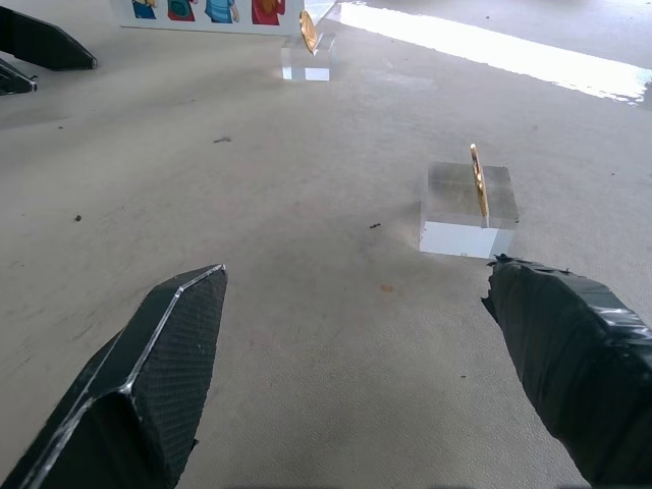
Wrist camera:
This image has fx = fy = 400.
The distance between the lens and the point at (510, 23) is 33.4 centimeters.
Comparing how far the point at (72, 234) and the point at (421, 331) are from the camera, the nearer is the point at (421, 331).
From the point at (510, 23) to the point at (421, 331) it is 32.5 centimeters.
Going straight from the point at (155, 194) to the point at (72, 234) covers 3.7 centimeters.
